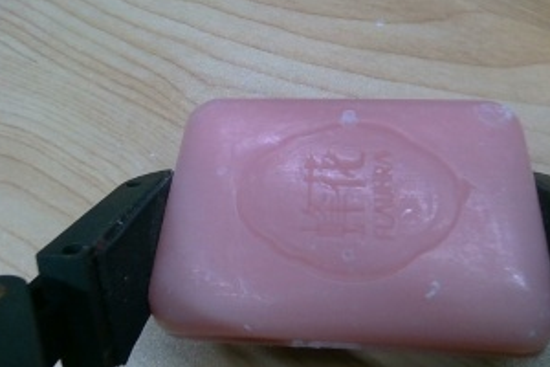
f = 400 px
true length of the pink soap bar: 0.070 m
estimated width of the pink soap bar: 0.046 m
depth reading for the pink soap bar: 0.071 m
